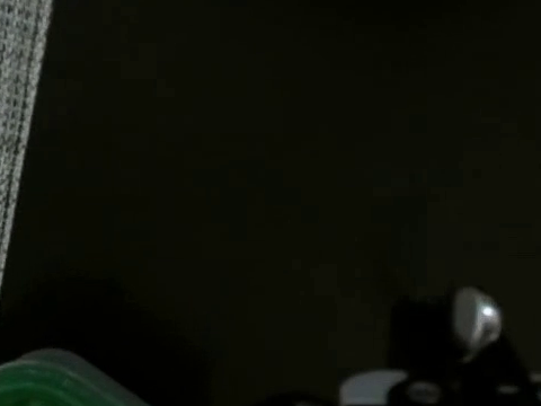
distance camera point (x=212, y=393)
32.7 centimeters
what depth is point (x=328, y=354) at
31.5 centimeters
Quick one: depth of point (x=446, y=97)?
26.8 centimeters
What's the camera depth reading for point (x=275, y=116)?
27.4 centimeters
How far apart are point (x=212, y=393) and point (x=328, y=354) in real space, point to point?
5.0 centimeters
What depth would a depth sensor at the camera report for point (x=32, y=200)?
29.3 centimeters
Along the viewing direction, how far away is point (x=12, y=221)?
29.7 centimeters
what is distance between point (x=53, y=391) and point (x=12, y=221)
6.2 centimeters
